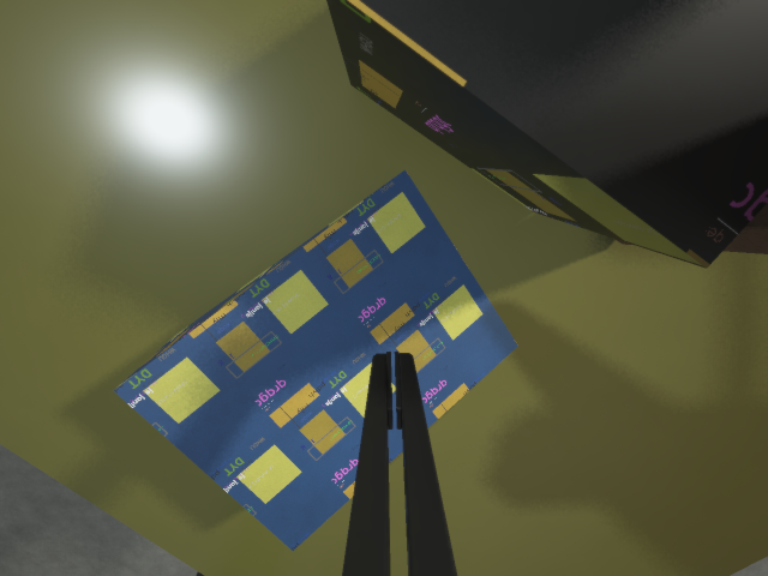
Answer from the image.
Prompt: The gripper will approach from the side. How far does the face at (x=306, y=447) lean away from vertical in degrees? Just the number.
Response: 71

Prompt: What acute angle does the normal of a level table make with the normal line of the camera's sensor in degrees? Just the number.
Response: 19

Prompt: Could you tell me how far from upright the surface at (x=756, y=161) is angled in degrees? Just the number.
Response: 90

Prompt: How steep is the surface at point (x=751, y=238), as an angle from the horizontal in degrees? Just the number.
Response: 90

